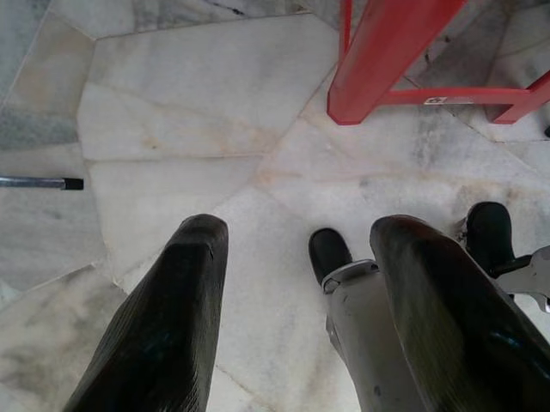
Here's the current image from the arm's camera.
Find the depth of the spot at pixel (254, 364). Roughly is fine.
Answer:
About 25 inches.
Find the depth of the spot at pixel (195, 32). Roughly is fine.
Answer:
About 25 inches.
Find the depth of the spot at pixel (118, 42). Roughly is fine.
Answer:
About 26 inches.
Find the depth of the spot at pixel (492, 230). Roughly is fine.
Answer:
About 24 inches.
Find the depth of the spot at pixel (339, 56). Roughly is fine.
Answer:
About 24 inches.
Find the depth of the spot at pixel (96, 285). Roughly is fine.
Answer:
About 26 inches.
